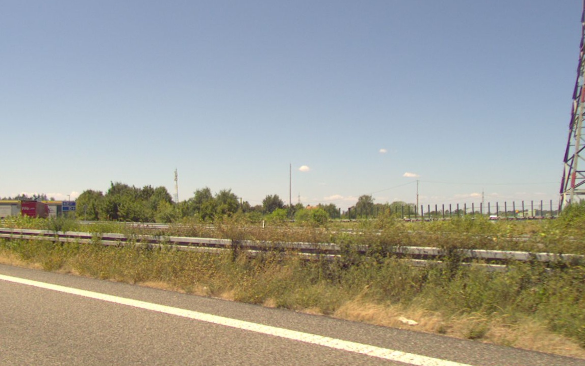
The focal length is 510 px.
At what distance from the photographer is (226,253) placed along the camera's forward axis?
966cm

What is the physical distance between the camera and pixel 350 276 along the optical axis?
26.4 feet

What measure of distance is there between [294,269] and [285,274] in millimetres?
1071

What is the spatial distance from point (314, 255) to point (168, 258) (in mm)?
3362

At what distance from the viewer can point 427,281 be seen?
25.8 feet

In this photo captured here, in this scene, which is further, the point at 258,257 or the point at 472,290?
the point at 258,257

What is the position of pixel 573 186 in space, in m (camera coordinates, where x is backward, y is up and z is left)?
(-50.17, -0.41, -26.25)

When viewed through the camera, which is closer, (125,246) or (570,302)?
(570,302)

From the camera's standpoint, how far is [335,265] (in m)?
8.74

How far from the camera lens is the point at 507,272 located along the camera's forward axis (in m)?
6.95

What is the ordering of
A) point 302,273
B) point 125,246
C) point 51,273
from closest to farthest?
point 302,273 < point 51,273 < point 125,246

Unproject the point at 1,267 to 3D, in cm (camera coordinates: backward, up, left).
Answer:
(-1216, -204, 730)

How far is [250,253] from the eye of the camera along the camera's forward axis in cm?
976

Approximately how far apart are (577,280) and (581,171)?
49.6 meters

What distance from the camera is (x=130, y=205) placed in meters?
77.2

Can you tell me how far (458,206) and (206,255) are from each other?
38620 mm

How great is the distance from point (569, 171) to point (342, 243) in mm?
51220

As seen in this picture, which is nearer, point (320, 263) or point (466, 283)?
point (466, 283)

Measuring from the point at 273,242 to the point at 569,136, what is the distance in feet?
188

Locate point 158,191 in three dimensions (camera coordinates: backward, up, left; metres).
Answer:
(-78.32, -1.32, 21.08)

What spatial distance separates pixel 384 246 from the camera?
26.9 ft

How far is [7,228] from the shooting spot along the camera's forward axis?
1680cm

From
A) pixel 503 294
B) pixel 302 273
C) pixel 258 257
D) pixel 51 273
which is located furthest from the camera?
pixel 51 273
